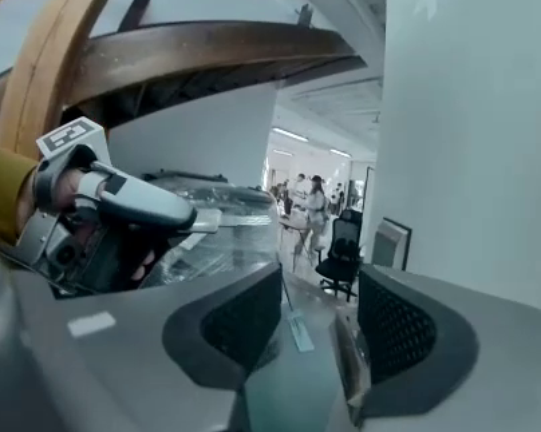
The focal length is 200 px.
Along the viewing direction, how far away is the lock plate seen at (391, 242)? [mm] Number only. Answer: 206
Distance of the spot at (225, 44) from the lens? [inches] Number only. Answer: 28
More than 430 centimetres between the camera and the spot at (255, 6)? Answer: no
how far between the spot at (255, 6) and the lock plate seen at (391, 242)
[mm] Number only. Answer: 3065
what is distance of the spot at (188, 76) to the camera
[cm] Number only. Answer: 96
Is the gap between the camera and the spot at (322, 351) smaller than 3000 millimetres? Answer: yes
